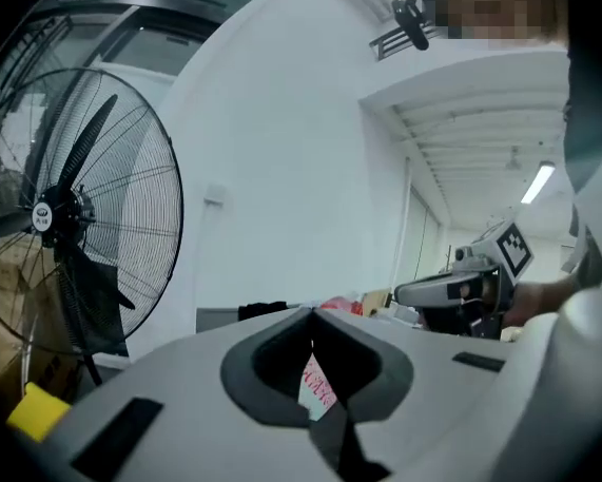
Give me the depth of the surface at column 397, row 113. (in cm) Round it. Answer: 130 cm
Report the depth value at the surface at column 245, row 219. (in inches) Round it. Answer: 30 in
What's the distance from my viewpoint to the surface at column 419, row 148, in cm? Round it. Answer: 171 cm
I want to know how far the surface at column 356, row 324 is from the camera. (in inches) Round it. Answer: 3 in
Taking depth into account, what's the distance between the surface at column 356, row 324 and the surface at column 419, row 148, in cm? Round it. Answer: 267 cm
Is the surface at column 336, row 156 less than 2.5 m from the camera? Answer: yes
